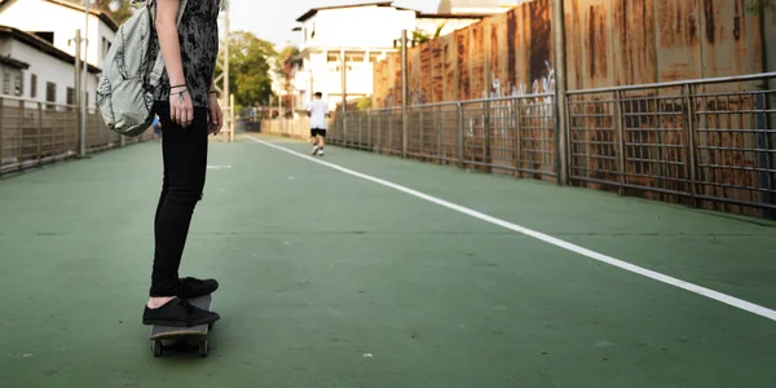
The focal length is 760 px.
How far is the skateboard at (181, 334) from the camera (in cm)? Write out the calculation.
Edges: (151, 326), (213, 326)
Real size ~ 23.9 cm
Apparent size = 213 - 151 = 62 px
Depth = focal length * real size / apparent size = 760 * 23.9 / 62 = 293.0 cm
